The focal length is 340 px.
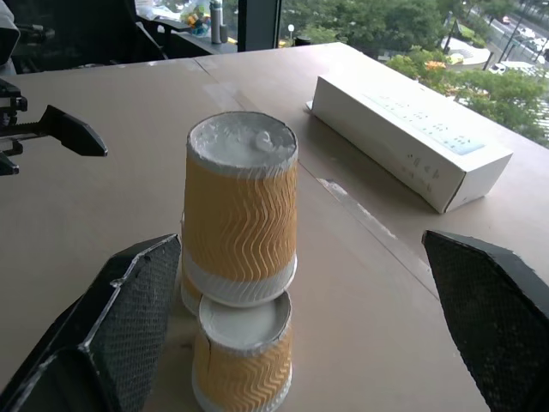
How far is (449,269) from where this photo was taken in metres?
0.09

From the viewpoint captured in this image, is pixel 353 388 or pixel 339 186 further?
pixel 339 186

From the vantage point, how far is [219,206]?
6.16 inches

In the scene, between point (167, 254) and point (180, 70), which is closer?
point (167, 254)

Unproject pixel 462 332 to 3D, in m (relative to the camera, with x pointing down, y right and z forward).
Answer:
(0.031, 0.047, 0.081)

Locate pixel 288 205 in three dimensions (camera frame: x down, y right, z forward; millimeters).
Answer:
(0, 9, 168)

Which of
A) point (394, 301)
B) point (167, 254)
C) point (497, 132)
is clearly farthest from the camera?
point (497, 132)

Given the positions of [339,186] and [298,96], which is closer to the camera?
[339,186]

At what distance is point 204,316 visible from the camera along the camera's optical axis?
18.5cm

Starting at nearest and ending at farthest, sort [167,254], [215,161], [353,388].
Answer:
1. [167,254]
2. [215,161]
3. [353,388]

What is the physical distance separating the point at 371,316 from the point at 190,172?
0.20 metres

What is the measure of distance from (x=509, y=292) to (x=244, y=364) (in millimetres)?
147

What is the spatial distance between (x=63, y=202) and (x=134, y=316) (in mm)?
337

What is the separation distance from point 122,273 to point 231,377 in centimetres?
14.2

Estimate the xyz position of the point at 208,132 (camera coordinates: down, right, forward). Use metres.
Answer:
(-0.036, -0.030, 0.168)

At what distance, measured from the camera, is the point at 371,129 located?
44.3cm

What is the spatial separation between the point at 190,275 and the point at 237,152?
7.5 centimetres

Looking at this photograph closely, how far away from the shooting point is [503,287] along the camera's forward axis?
68 mm

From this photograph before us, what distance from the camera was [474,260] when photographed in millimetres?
77

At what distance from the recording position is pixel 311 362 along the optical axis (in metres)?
0.24

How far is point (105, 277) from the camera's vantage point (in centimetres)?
7.0

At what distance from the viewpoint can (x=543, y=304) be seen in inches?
2.39

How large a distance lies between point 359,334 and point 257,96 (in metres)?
0.45
